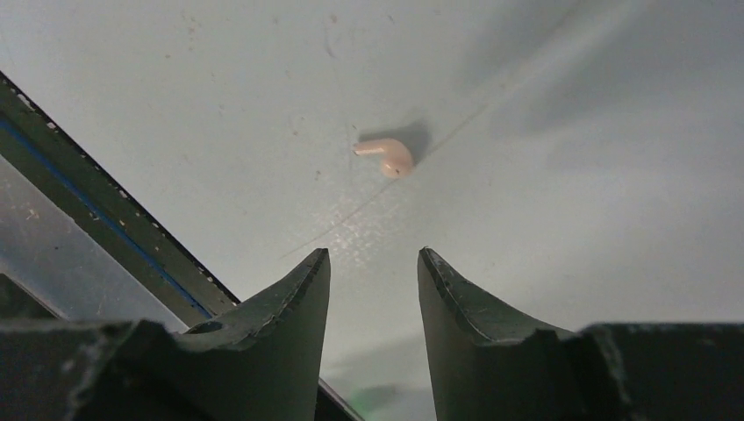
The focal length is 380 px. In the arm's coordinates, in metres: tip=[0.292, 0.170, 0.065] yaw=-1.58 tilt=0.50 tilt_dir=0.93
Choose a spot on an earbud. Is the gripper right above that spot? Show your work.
Earbud: pixel (396, 164)
Going straight down, the gripper lands at: (418, 190)
Offset right in the picture ≈ -0.012 m
Offset up in the picture ≈ 0.012 m
Picture right, in the arm's axes = (cos(yaw), sin(yaw)) = (cos(-1.58), sin(-1.58)) = (-0.009, -1.000)
Picture up, in the arm's axes = (-sin(yaw), cos(yaw)) = (1.000, -0.009)
Move = offset right * picture right + offset up * picture up = -0.012 * (-0.009, -1.000) + 0.012 * (1.000, -0.009) = (0.012, 0.012) m
New position = tip + move = (0.292, 0.170) + (0.012, 0.012) = (0.304, 0.182) m
Length of the move = sqrt(0.012^2 + 0.012^2) = 0.017 m
Lined up (within 0.02 m)? 0.017 < 0.02, so yes
